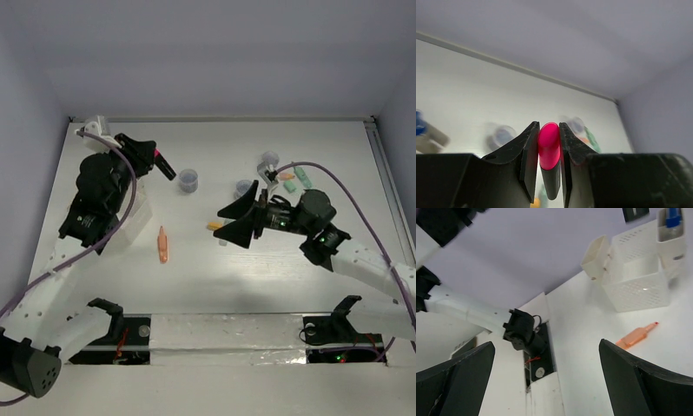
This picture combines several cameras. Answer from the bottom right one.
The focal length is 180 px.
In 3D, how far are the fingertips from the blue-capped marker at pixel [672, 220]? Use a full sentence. The blue-capped marker at pixel [672, 220] is located 35.6cm from the end effector's fingertips.
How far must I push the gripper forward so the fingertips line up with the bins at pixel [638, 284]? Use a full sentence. Ignoring sideways offset, the bins at pixel [638, 284] are ahead of the fingertips along the gripper's pointing direction by 21.7cm.
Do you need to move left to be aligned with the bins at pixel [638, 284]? no
